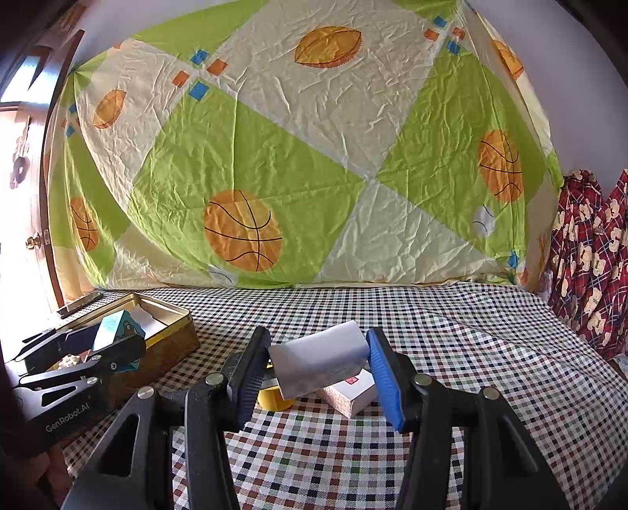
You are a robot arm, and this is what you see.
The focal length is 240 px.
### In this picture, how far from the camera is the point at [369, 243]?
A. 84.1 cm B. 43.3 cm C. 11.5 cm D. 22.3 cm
B.

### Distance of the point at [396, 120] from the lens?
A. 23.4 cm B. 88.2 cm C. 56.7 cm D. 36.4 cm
D.

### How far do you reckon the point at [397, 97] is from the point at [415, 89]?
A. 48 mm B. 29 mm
A.

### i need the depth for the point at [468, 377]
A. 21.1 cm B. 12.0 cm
A.

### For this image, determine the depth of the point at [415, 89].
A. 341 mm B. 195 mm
A.

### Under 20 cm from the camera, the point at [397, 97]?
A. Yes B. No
B.

